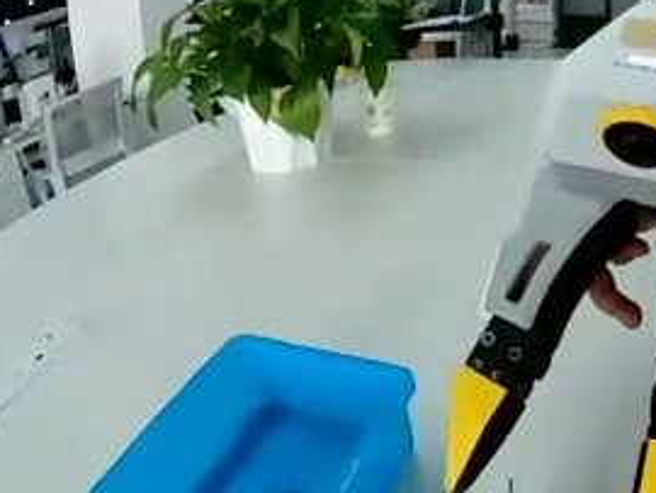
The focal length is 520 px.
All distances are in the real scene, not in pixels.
The estimated distance from pixel column 596, row 64 to pixel column 574, row 178 is 0.054 metres.
The distance from the camera to pixel column 574, row 178 is 0.167 metres.
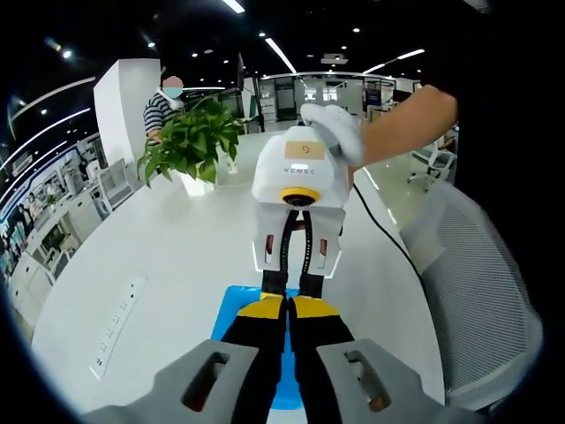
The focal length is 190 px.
The estimated distance from pixel column 395, row 101 to pixel column 196, row 337 is 5.651 metres.
The distance from the camera to pixel column 395, row 101 is 3.718 metres.
